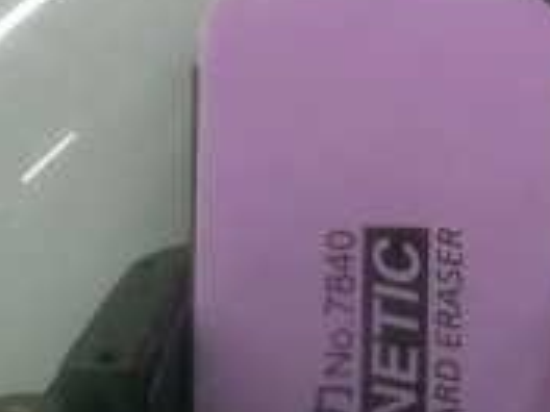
**What distance is the purple eraser at (379,301) from the camera at? A rough figure will do.**
8 centimeters

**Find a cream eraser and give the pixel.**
Not found

**distance camera pixel (476,269)
A rough figure will do.**
8 centimeters

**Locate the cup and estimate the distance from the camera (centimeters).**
Not in view

